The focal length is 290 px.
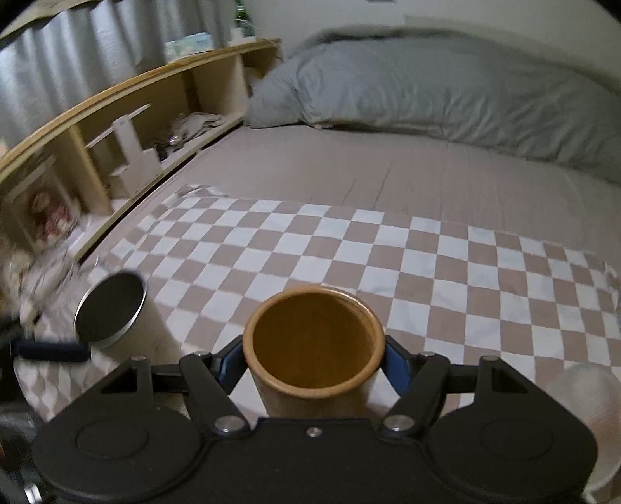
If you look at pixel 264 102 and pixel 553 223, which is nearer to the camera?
pixel 553 223

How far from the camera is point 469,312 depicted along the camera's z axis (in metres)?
0.268

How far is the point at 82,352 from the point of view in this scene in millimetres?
139

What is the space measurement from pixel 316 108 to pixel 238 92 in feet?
1.216

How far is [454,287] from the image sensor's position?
29.4 centimetres

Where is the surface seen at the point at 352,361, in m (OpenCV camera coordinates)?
(0.019, 0.049, 0.145)

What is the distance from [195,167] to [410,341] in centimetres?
74.4

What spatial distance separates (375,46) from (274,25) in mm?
563

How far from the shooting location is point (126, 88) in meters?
0.482

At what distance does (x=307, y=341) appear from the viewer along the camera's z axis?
0.500 feet

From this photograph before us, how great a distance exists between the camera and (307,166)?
690 mm

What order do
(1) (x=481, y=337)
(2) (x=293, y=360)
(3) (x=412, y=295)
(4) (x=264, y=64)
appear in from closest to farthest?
(2) (x=293, y=360), (1) (x=481, y=337), (3) (x=412, y=295), (4) (x=264, y=64)

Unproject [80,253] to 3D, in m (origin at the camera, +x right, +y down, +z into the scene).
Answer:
(-0.533, -0.033, 0.487)

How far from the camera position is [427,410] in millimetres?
60

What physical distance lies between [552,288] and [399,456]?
347mm

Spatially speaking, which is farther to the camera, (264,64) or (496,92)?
(264,64)

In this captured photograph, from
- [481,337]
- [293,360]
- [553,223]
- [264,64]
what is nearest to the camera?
[293,360]

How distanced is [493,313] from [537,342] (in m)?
0.062

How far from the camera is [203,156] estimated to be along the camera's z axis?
0.787 m

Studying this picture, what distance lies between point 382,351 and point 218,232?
1.157 feet

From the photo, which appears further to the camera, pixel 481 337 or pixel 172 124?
pixel 172 124

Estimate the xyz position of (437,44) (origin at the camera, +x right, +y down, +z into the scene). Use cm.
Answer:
(43.3, -80.4, 73.2)

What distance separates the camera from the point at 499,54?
0.664 meters
